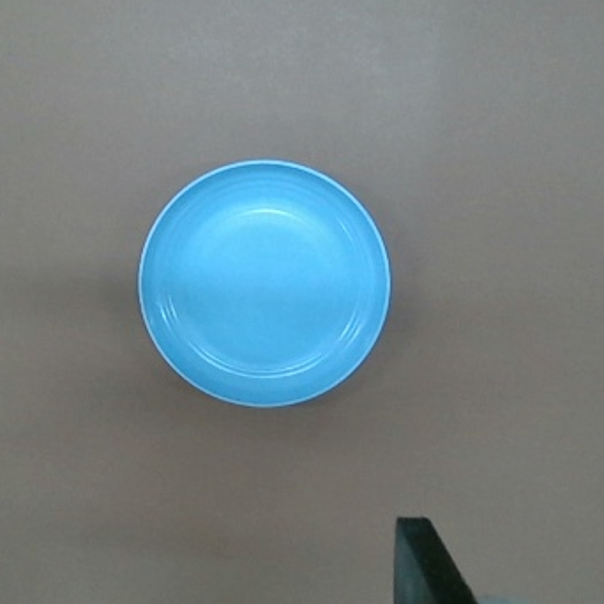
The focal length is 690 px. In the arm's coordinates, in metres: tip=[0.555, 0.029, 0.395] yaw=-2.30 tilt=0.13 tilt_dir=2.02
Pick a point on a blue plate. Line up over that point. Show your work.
Blue plate: pixel (265, 265)
Going straight down, the gripper lands at: (249, 251)
Gap right in the picture ≈ 0.013 m
Gap up in the picture ≈ -0.011 m
Picture right, in the arm's axes = (cos(yaw), sin(yaw)) = (cos(-2.30), sin(-2.30)) = (-0.666, -0.746)
Picture up, in the arm's axes = (-sin(yaw), cos(yaw)) = (0.746, -0.666)
Move = gap right × picture right + gap up × picture up = 0.013 × (-0.666, -0.746) + (-0.011) × (0.746, -0.666) = (-0.017, -0.002) m
Target = tip + move = (0.555, 0.029) + (-0.017, -0.002) = (0.538, 0.027) m
Distance to move = √((-0.017)² + (-0.002)²) = 0.017 m
Lined up before the move (within 0.02 m)? 0.017 < 0.02, so yes
